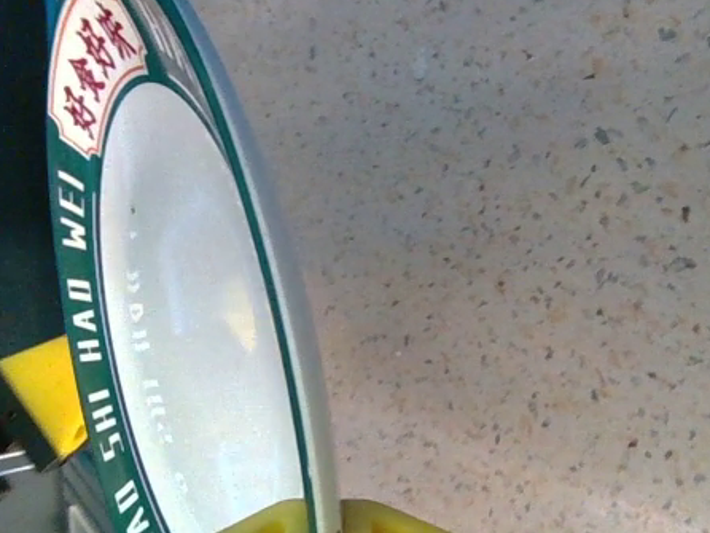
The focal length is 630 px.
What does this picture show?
A close-up from a gripper camera shows a white dish with a green lettered rim tilted on its side, next to a pale speckled surface, with yellow gripper parts at the edges.
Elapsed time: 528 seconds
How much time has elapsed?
528 seconds have elapsed.
how about the surface at (526, 3), is it farther than 390 mm from the camera
(yes/no)
No
I want to know how far the surface at (454, 468) is from the camera. Tell me briefly.
The depth of the surface at (454, 468) is 211 mm.
Guess how far the plate @ (196, 299) is from the lens. Answer in a sentence.
The photo places the plate @ (196, 299) at a depth of 152 mm.
300 mm: is the surface at (465, 365) farther than that from the camera? (yes/no)
No
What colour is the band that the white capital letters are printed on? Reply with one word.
Green
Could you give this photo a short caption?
Tilted dish above a speckled surface
